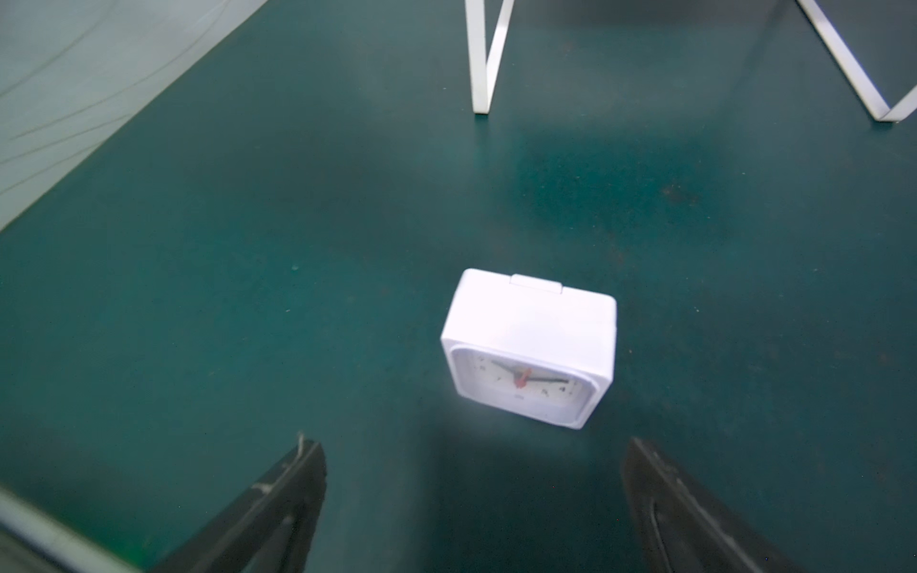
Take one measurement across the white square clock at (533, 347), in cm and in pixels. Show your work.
True size ≈ 6.0 cm
Endpoints: (444, 325), (613, 368)
Size in the image = √((613 - 444)² + (368 - 325)²) = 174 px
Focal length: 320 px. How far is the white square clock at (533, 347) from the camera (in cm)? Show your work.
Depth = focal length · true size / size in the image = 320 · 6.0 / 174 = 11.0 cm
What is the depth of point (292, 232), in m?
0.232
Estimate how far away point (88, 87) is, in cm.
32.9
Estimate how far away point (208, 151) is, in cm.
28.9
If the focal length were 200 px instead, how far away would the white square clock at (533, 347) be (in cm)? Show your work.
Depth = focal length · true size / size in the image = 200 · 6.0 / 174 = 6.9 cm
